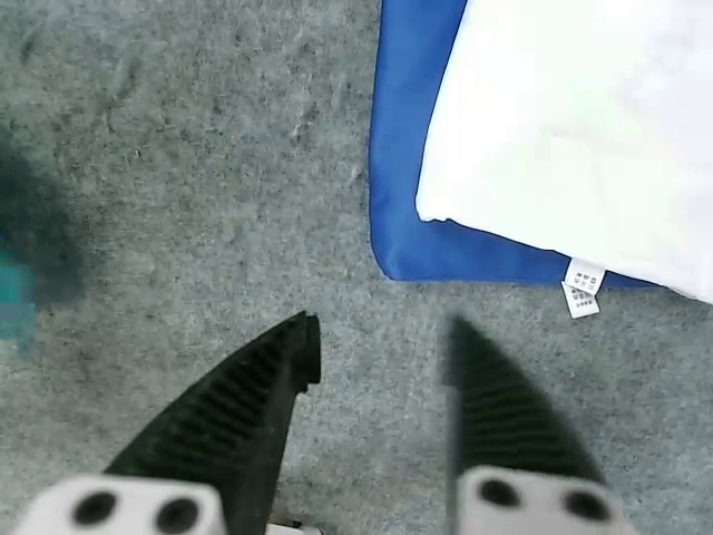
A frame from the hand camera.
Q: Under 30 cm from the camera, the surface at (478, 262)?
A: Yes.
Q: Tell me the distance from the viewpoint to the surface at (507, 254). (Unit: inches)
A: 9.2 in.
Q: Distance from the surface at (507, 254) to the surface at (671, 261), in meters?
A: 0.067 m.
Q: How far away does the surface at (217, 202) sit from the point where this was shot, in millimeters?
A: 249 mm.
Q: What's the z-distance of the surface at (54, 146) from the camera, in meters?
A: 0.243 m.
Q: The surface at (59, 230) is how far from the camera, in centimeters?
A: 25.3 cm.
